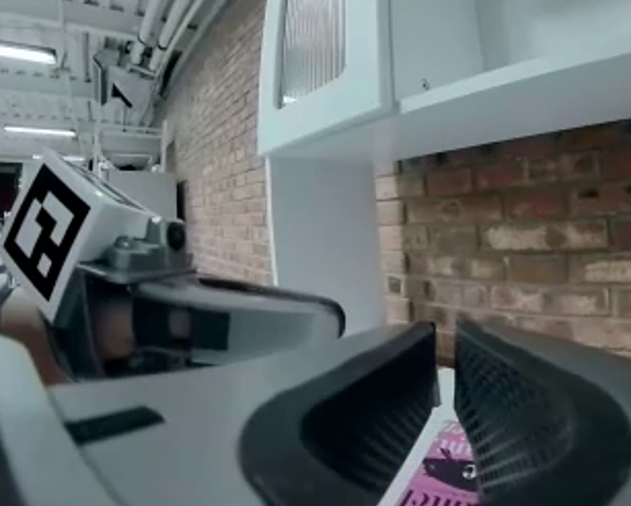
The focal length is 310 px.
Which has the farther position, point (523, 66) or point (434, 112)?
point (434, 112)

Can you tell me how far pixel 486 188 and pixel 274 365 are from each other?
54.1 cm

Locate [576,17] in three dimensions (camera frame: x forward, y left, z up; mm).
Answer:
(249, -346, 332)

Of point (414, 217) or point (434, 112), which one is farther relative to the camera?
point (414, 217)

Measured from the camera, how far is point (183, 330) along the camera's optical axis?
164 millimetres

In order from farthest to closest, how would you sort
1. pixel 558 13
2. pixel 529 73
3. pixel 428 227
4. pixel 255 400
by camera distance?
pixel 428 227
pixel 558 13
pixel 529 73
pixel 255 400

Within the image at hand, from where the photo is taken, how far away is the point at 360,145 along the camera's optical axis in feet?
1.445

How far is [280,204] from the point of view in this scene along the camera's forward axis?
1.772 ft

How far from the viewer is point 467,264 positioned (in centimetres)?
56.6

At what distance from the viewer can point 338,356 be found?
0.090m

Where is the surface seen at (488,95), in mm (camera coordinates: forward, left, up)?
(215, -141, 134)

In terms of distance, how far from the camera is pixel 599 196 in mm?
333

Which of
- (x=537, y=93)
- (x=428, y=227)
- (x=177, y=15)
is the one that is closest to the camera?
(x=537, y=93)

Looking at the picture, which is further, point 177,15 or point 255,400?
point 177,15

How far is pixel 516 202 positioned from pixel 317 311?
1.493 ft

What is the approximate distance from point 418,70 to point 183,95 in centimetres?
276.0

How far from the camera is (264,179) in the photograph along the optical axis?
4.139 ft

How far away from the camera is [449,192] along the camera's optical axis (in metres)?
0.572

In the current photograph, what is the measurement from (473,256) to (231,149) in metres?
1.342

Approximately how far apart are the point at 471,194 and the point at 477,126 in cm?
23.2

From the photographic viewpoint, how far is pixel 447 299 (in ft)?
2.053

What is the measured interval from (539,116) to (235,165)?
4.719 feet

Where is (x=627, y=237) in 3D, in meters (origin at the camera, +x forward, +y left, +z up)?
(0.309, -0.447, -0.005)
